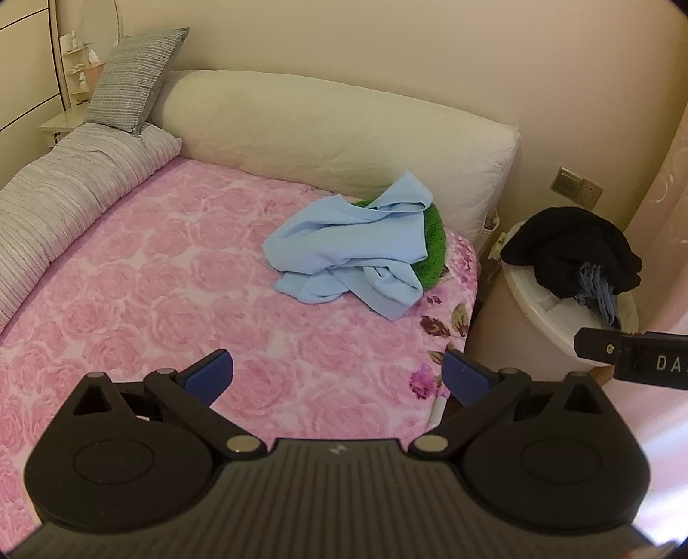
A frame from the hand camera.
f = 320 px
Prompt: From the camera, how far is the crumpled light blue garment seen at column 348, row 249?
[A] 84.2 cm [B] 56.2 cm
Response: B

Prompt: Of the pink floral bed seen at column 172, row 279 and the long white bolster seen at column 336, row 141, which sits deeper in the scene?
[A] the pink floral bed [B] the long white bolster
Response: B

